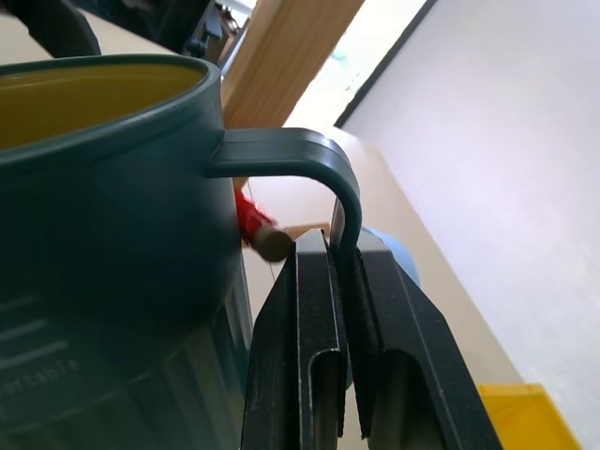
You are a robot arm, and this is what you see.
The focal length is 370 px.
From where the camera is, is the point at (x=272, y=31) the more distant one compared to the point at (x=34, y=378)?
yes
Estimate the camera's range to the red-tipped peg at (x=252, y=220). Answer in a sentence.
The distance between the lens and the red-tipped peg at (x=252, y=220) is 9.8 cm.
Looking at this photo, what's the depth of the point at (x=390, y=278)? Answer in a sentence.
The camera's distance to the point at (x=390, y=278) comes out to 7.1 cm.
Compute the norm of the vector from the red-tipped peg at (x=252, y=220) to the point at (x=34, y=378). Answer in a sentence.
Going straight from the red-tipped peg at (x=252, y=220) to the point at (x=34, y=378) covers 5.6 cm.
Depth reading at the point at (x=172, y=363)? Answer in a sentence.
Relative to the camera, the point at (x=172, y=363) sits at a depth of 8.0 cm.
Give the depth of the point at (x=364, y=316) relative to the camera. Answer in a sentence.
The point at (x=364, y=316) sits 6.5 cm from the camera.
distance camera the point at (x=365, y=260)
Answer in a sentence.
From where the picture was taken, the point at (x=365, y=260) is about 7.6 cm away.
